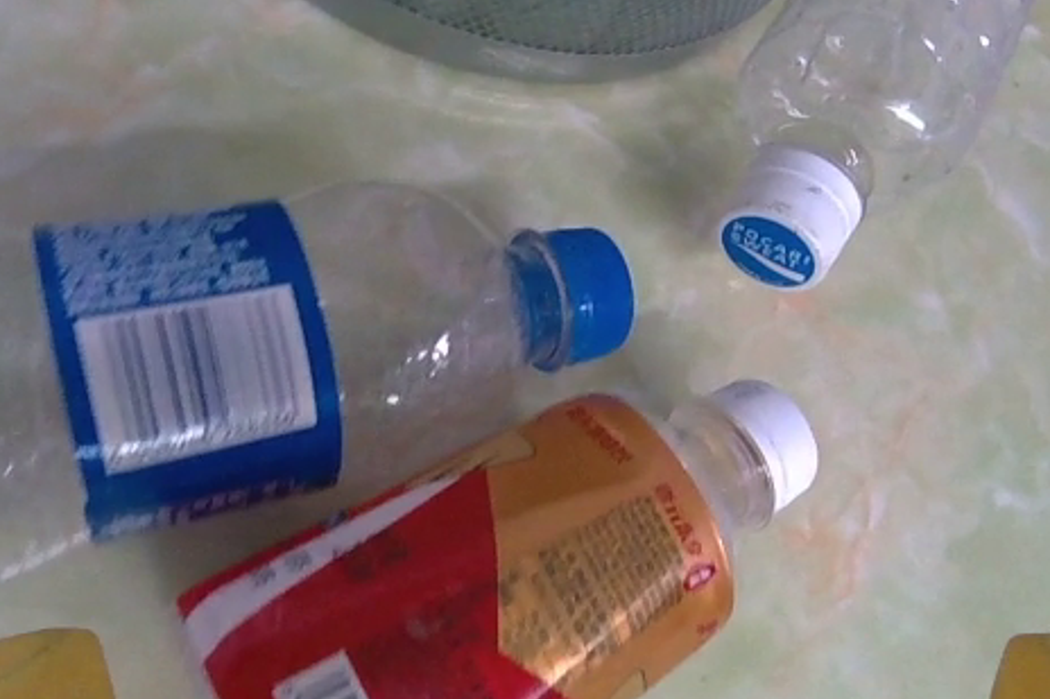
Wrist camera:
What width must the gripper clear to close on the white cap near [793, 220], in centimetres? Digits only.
2.7

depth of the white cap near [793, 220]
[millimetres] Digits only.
206

